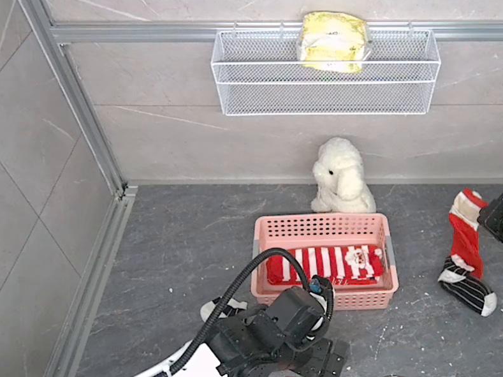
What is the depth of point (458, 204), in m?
0.930
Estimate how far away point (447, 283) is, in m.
0.974
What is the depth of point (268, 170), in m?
1.275
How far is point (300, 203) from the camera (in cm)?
119.1
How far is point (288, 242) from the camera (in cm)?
109.4
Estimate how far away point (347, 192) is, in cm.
97.6
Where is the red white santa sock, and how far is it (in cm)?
(336, 263), 102.2 cm
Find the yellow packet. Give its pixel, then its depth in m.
(330, 41), 0.876 m
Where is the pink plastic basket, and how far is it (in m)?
(270, 230), 1.077 m
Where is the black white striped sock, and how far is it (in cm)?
(209, 309), 98.5 cm
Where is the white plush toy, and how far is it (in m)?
(338, 170), 0.983 m
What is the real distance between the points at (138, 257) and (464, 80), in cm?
85.0
